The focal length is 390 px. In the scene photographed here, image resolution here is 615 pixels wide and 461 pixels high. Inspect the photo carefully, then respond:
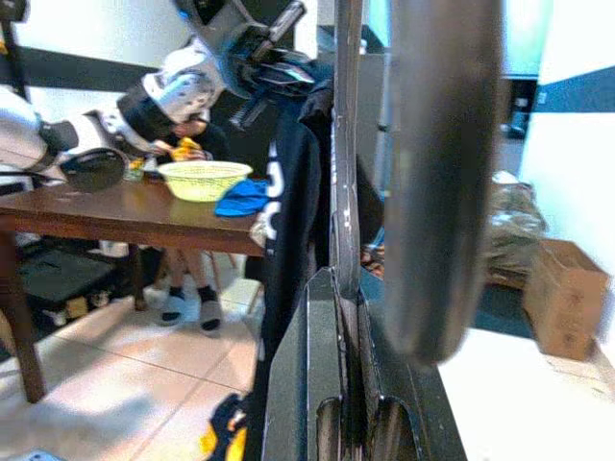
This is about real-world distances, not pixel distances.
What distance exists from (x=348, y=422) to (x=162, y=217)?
941 millimetres

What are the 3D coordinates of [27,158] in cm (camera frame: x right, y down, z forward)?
(-25.9, -5.7, 35.9)

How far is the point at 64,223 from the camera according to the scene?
0.941 metres

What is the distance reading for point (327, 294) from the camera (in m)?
0.086

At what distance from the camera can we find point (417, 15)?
5.9cm

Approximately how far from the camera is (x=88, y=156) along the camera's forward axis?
0.379 m

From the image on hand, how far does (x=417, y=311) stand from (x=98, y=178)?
40.2cm

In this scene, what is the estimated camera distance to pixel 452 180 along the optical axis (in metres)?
0.062

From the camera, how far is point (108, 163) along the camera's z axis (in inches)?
15.27

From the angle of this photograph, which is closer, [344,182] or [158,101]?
[344,182]

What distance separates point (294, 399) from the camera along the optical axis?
6.6cm

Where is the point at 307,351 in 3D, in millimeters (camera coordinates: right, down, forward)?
(0, 25, 74)

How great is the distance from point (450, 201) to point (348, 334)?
33mm

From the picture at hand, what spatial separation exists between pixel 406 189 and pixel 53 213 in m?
1.075

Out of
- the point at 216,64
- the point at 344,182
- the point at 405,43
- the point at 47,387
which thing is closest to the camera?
the point at 405,43

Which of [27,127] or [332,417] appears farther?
[27,127]

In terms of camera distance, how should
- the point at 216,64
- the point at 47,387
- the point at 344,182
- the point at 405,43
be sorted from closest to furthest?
the point at 405,43 < the point at 344,182 < the point at 216,64 < the point at 47,387

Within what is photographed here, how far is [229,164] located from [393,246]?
44.15 inches

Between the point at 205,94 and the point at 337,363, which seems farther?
the point at 205,94

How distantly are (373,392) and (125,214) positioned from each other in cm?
98.5

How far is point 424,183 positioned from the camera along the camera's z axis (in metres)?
0.064

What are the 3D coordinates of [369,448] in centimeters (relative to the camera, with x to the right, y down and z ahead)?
(1.1, 3.9, 6.6)

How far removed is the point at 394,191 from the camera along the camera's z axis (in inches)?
2.75
